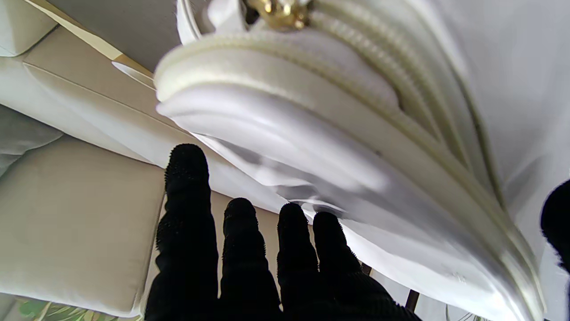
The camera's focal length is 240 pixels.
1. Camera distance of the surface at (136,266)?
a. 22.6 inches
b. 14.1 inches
b
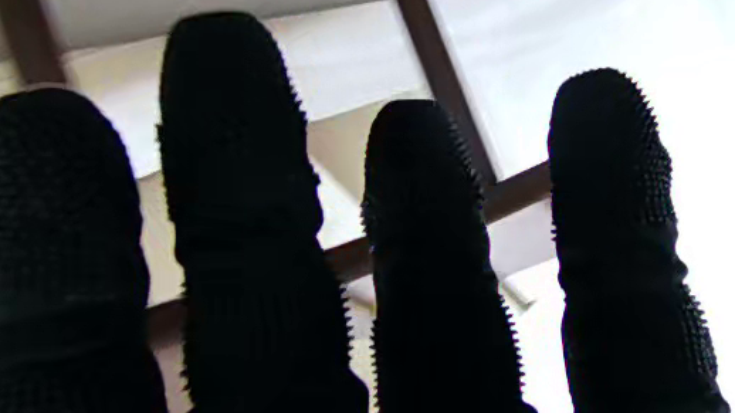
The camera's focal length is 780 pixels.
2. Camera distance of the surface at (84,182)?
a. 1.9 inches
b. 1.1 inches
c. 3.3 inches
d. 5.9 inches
c
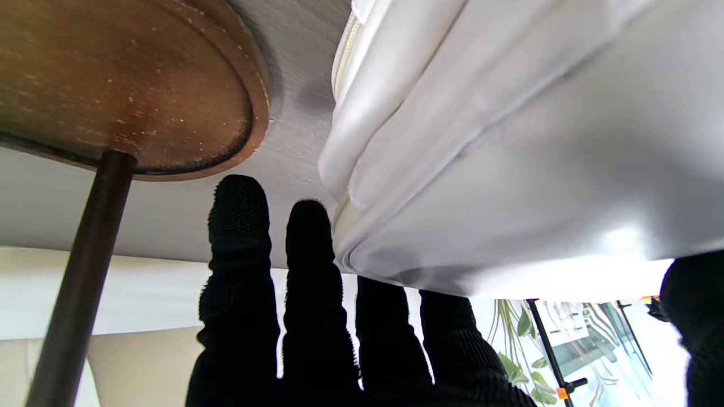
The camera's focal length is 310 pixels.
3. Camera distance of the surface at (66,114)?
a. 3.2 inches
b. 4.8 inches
b
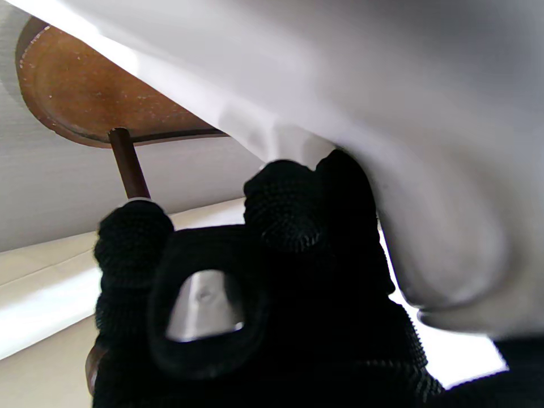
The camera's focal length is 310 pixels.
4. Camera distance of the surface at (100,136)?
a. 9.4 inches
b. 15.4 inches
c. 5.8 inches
a
